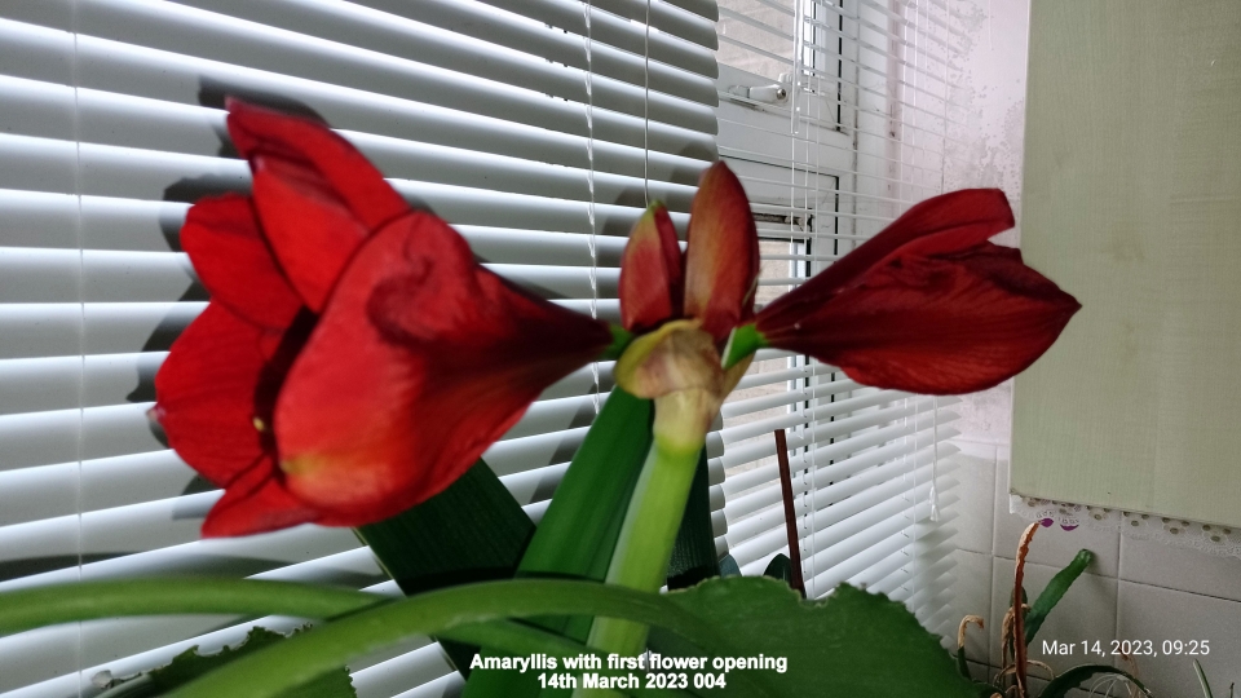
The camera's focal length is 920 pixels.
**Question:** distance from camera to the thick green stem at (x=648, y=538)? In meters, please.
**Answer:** Roughly 0.332 m.

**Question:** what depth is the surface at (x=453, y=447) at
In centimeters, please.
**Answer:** Around 27.2 cm.

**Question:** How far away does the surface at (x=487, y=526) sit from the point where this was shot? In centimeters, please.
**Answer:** I'd say 44.6 cm.

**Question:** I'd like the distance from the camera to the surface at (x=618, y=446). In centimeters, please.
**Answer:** Maybe 39.5 cm.

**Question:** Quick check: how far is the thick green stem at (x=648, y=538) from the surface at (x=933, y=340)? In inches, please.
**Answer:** ~5.1 in

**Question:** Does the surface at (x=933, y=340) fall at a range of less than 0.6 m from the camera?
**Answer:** yes

